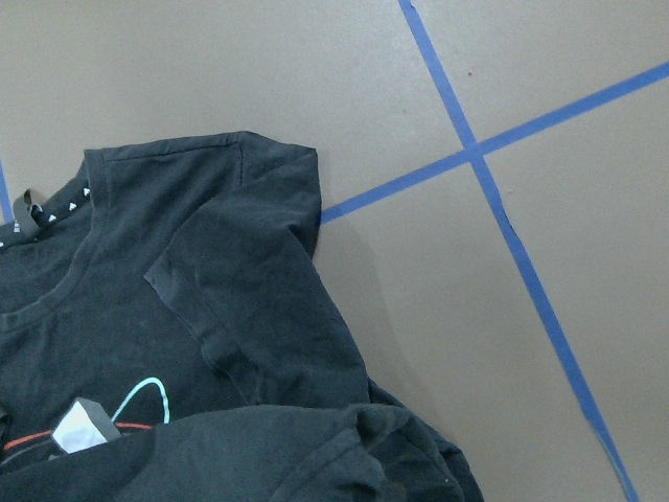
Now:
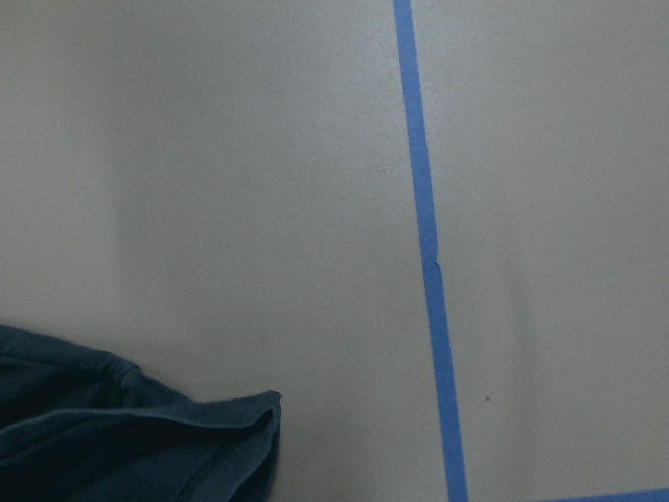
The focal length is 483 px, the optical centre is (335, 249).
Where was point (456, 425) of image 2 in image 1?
[453, 96]
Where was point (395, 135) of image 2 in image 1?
out of view
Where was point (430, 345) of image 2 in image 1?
[422, 55]
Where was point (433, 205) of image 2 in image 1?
out of view
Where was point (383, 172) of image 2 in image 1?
out of view
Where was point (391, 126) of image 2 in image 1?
out of view
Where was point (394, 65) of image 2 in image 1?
out of view
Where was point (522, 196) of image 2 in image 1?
out of view
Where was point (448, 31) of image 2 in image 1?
out of view
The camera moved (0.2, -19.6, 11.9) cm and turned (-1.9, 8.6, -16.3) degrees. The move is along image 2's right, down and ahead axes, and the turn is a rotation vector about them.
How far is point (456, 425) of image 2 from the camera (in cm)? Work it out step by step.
In image 1: (453, 96)
Lens distortion: small
Corrected for the turn = (453, 96) rotated by (1.9, -8.6, 16.3) degrees = (419, 112)
Parallax in y = 112 - 425 = -313 px
Pixels from centre = 112 - 249 = -137 px
Depth = (focal length · move down - pixels from centre · move ahead) / parallax = (483 · (-19.6) - (-137) · 11.9) / (-313) = (-9466.8 - (-1630.3)) / (-313) = -7836.5 / (-313) = 25.0 cm
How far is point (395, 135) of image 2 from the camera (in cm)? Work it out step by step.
In image 1: out of view, so can't triangulate
Depth ≈ 27.4 cm
